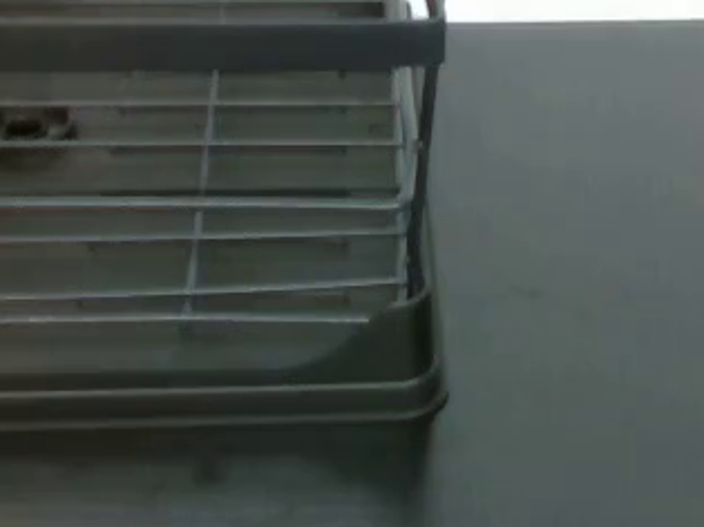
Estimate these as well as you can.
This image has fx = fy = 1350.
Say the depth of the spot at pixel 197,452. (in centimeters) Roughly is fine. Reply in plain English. The depth of the spot at pixel 197,452 is 42 centimeters.
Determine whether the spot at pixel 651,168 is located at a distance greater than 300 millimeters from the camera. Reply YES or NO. YES
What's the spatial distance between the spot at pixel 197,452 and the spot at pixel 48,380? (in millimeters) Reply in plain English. The spot at pixel 197,452 and the spot at pixel 48,380 are 54 millimeters apart.
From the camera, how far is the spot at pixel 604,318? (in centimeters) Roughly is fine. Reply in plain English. The spot at pixel 604,318 is at a depth of 48 centimeters.
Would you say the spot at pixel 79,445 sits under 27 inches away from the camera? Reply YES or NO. YES
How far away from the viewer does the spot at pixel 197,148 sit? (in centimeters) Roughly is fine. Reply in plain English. The distance from the camera to the spot at pixel 197,148 is 55 centimeters.
